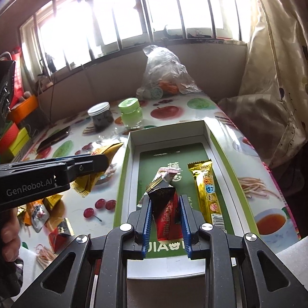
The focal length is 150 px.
Is the dark red snack packet near 167,211 nearer to the point the photo was taken from than the spot at pixel 257,205? Yes or no?
=> yes
Of the two, the spot at pixel 138,269 and the spot at pixel 224,88, which is closest to the camera?
=> spot at pixel 138,269
What's the z-distance of the gold bar near 206,187 from the camera? In mm, please. Just the number.
=> 165
Please verify whether the lens is less than 900 mm from the spot at pixel 133,37. Yes or no?
=> yes
What's the spatial distance between the gold bar near 206,187 and the dark red snack packet near 167,211? In mm, please. Just the number.
=> 81
Under 100 mm from the camera, the spot at pixel 96,204? Yes or no?
=> no
For this image, determine the depth of the spot at pixel 162,261. In mm, please. Just the number.
=> 130
How far back from the lens is the spot at pixel 74,163? In mm, please. Just the number.
=> 112
